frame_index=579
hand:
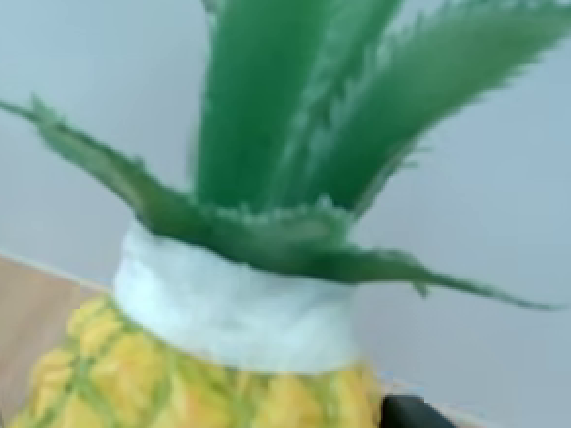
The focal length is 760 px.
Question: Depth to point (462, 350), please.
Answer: around 15.2 in

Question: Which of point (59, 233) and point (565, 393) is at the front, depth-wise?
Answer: point (565, 393)

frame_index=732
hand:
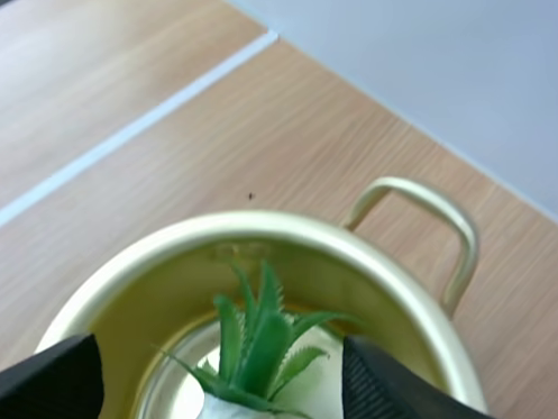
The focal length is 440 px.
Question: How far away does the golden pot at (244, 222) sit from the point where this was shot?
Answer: around 7.2 in

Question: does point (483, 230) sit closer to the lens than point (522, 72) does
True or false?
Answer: false

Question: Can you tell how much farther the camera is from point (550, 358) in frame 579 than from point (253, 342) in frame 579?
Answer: around 10.6 in

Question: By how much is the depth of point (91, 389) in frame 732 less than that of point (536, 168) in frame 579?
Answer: 7.1 in

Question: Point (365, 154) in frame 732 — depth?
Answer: around 11.5 in

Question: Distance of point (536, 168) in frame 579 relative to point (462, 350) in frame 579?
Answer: around 5.2 in

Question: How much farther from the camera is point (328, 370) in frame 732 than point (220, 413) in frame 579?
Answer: 4.9 in

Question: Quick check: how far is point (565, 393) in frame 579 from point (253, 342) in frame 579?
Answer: around 12.9 in

